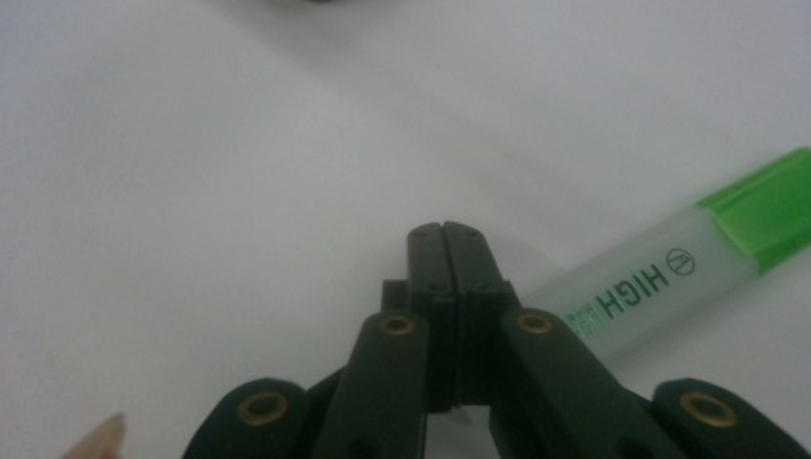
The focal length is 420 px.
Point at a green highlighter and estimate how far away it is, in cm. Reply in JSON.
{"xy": [689, 280], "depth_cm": 12.6}
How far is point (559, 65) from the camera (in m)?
0.160
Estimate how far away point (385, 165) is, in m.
0.150
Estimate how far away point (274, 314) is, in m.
0.133
